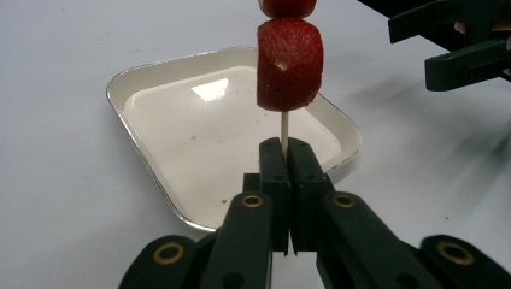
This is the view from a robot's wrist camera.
What should the robot do to move the white tray at (198, 125) to where the cored red fruit at (289, 62) is? Give the distances along the camera's left/right, up/down and forward/back. (Unit: millimetres) 53 mm to the right / 11 mm up / 115 mm back.
Quick check: is the cored red fruit at (289, 62) more than 50 mm wide? Answer yes or no. No.
